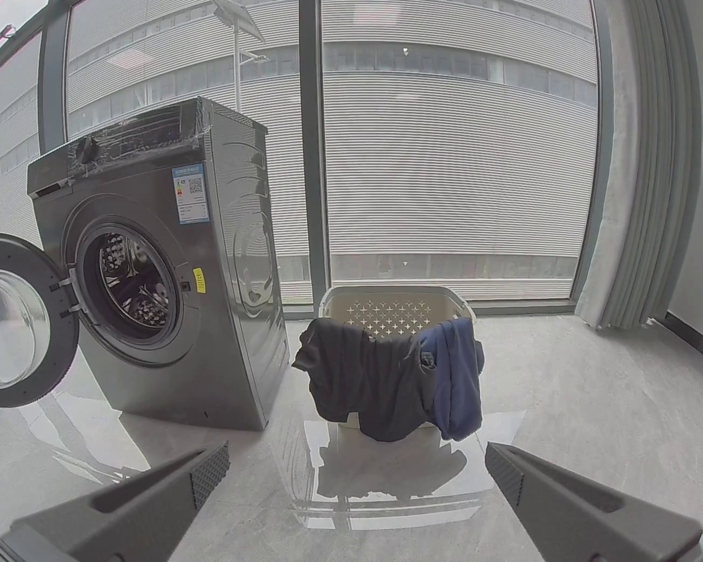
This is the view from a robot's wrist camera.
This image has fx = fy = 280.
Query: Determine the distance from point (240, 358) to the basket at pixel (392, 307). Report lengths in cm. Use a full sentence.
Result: Measured point to point, point (240, 358) and the basket at pixel (392, 307) are 46 centimetres apart.
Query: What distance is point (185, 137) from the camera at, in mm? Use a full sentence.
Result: Point (185, 137) appears at a camera distance of 429 millimetres.
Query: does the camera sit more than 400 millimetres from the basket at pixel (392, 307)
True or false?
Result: True
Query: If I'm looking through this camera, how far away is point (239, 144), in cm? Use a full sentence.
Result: The range from the camera to point (239, 144) is 60 centimetres.
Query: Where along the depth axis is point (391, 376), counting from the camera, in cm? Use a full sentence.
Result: Measured from the camera, point (391, 376) is 60 centimetres away.
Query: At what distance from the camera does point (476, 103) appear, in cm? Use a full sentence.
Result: The camera sees point (476, 103) at a depth of 109 centimetres.
